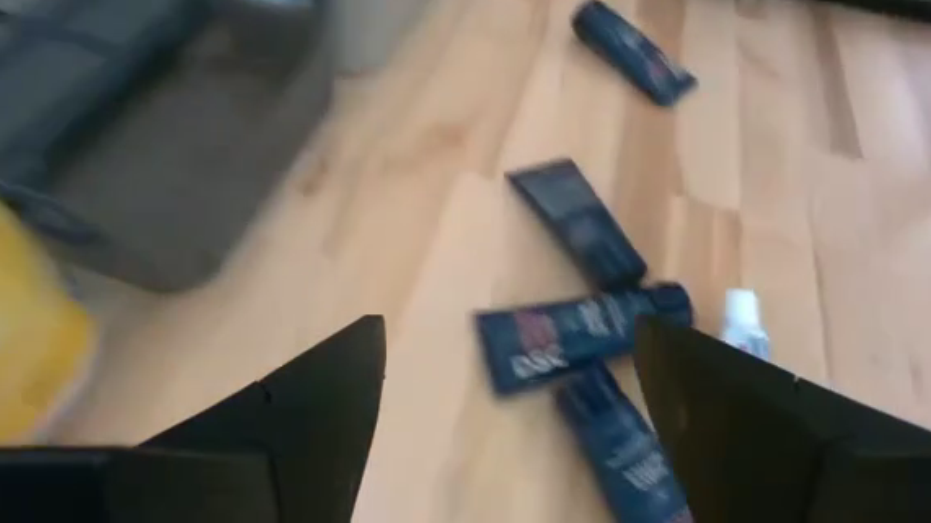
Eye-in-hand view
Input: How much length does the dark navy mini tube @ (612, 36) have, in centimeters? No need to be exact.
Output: 11 cm
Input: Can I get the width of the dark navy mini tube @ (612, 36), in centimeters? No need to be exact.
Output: 3 cm
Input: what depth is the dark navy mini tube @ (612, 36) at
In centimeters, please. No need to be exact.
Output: 40 cm
